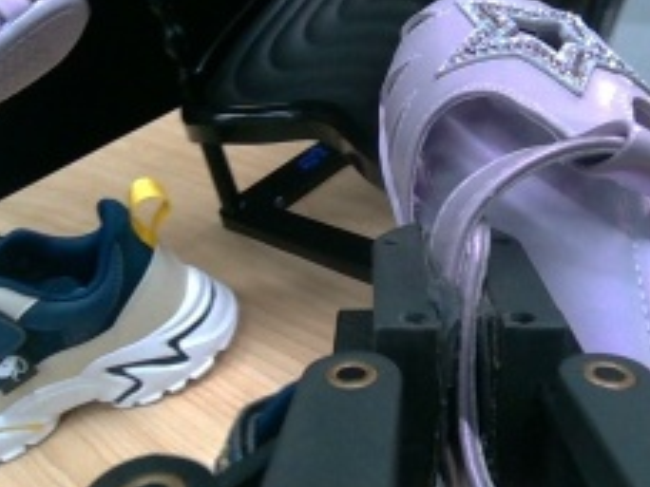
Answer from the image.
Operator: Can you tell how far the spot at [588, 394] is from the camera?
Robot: 0.064 m
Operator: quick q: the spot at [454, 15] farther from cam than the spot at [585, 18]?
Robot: No
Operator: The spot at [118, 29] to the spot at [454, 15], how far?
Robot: 0.944 m
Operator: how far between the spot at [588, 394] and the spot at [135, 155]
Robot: 0.636 m
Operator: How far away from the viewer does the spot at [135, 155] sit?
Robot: 0.652 m
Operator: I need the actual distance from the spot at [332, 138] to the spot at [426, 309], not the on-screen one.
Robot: 0.274 m
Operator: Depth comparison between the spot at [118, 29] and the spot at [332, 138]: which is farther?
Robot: The spot at [118, 29]
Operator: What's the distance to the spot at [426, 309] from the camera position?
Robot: 0.080 m
